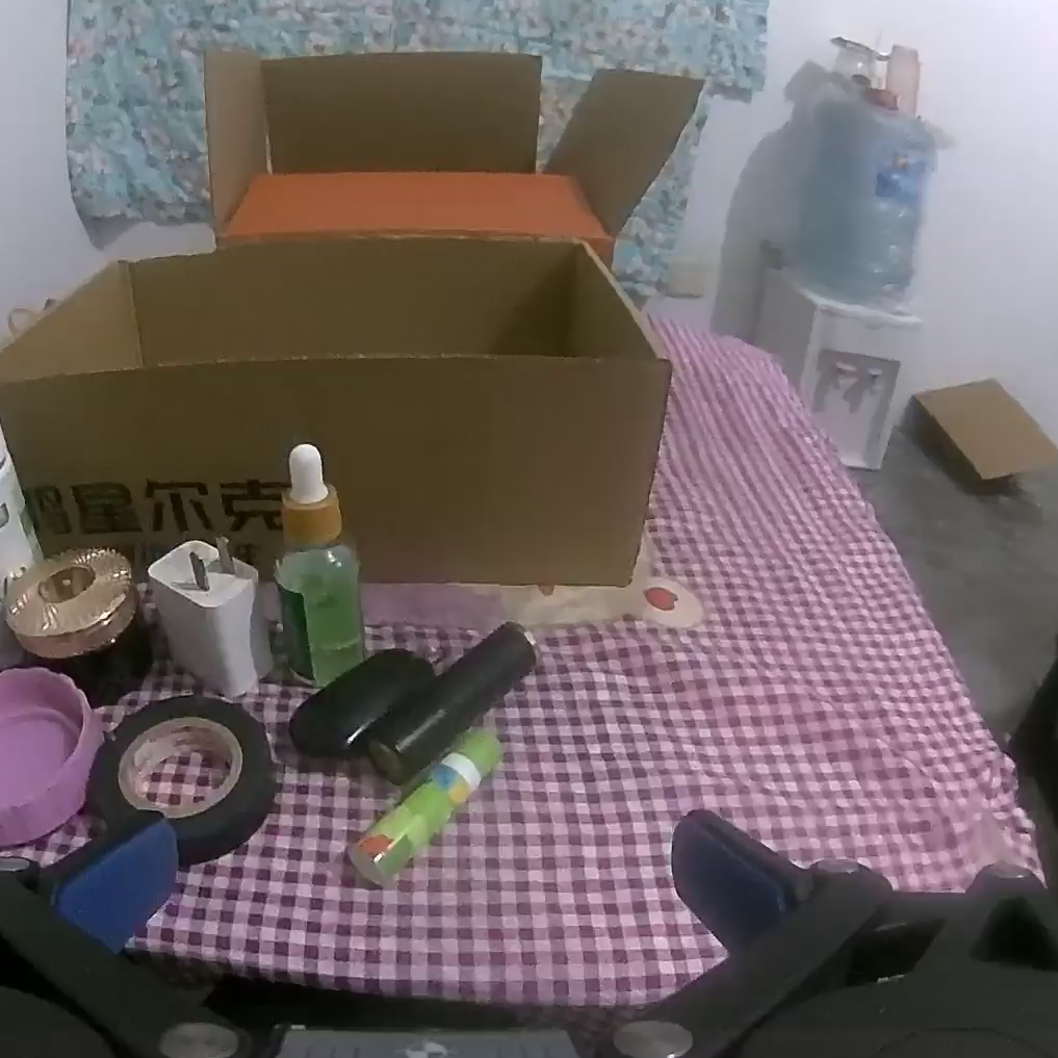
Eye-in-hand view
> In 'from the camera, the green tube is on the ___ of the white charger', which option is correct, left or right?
Right
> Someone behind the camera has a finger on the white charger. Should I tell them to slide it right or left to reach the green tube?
Right
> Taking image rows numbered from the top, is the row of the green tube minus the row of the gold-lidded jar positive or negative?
Positive
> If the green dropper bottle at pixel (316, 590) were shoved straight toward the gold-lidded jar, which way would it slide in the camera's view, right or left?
Left
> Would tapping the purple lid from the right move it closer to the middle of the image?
No
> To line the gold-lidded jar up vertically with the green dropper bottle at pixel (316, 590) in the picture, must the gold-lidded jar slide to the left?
No
